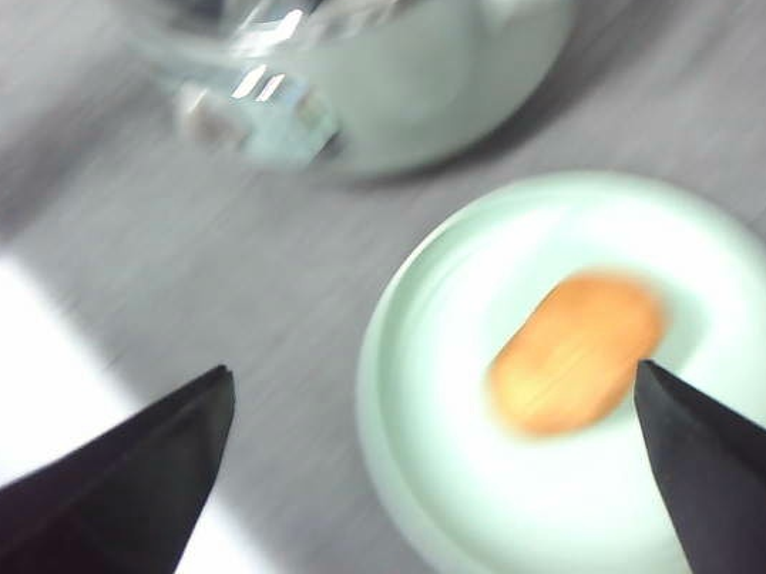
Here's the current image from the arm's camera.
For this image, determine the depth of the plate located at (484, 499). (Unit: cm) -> That's 30.3 cm.
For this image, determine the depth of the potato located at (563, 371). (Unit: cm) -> That's 26.6 cm.
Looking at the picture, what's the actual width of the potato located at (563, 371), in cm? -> That'd be about 4.9 cm.
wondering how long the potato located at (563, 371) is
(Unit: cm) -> I'd say 8.2 cm.
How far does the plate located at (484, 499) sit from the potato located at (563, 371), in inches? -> roughly 3.3 in
